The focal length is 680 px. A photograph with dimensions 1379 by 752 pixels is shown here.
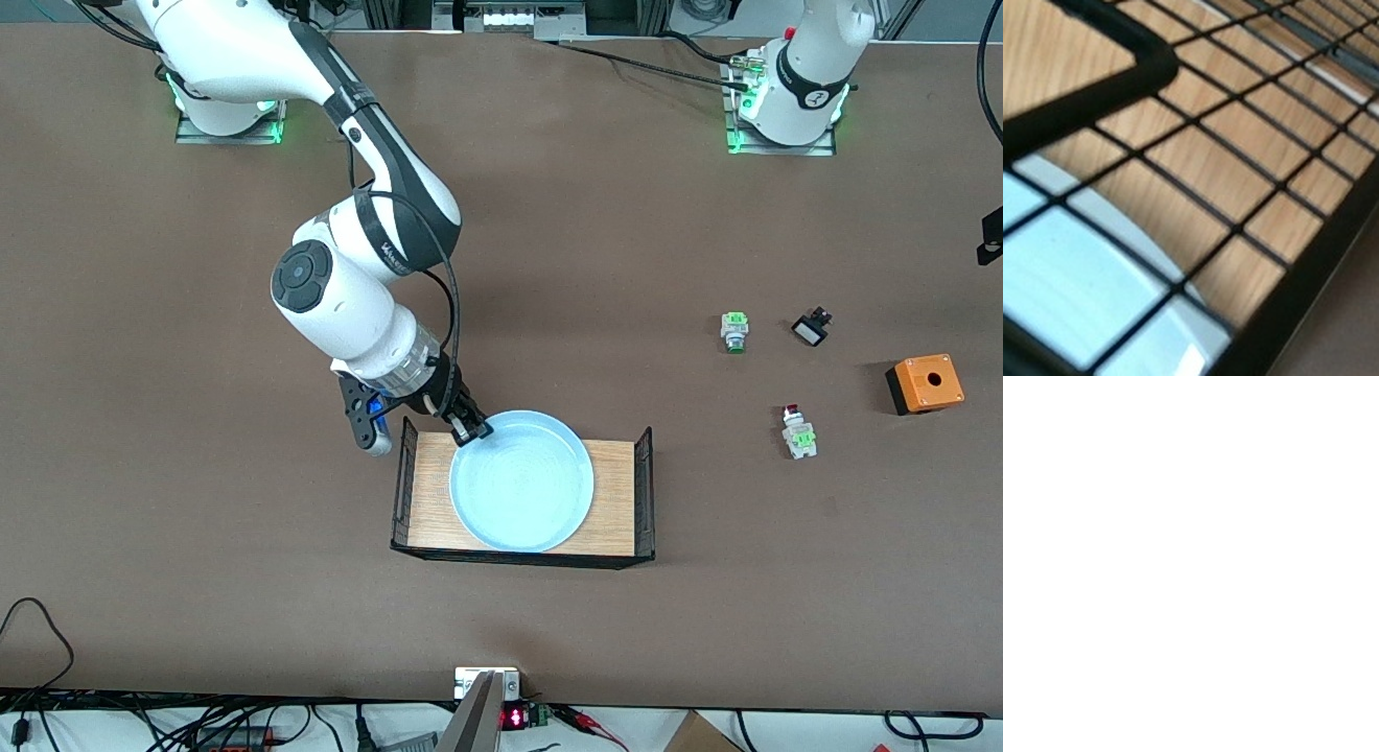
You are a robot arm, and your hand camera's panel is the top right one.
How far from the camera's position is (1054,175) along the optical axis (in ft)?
0.485

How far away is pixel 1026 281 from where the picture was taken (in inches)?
6.80

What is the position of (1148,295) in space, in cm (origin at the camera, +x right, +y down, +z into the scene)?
(-0.9, 2.4, 15.2)

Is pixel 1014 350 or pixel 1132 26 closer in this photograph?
pixel 1014 350

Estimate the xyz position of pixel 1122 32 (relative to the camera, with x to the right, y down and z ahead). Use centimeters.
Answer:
(-0.9, -2.0, 9.0)

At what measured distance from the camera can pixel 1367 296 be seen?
32.1 cm

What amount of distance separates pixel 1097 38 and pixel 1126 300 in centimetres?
5.8

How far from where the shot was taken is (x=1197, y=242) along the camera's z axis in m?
0.147

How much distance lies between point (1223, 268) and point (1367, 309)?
0.198m

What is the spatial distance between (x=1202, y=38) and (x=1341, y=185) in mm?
38

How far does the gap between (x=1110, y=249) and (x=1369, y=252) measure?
0.621ft

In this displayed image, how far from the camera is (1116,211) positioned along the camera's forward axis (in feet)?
0.470

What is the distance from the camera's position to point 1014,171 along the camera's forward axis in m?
0.084

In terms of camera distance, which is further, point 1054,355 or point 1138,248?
point 1138,248

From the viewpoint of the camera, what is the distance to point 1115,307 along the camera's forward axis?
0.161 m

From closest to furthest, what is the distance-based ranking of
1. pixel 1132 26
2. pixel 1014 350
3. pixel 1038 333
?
pixel 1014 350 → pixel 1132 26 → pixel 1038 333

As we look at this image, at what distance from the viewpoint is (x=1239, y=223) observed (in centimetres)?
8.7

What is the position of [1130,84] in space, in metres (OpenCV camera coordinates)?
(-0.007, -0.012, 0.078)

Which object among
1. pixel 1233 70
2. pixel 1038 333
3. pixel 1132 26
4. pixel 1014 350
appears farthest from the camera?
pixel 1038 333

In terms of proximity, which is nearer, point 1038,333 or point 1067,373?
point 1067,373

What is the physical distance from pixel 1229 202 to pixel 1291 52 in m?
0.035

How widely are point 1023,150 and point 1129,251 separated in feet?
0.197

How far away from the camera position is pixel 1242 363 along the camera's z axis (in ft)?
0.170
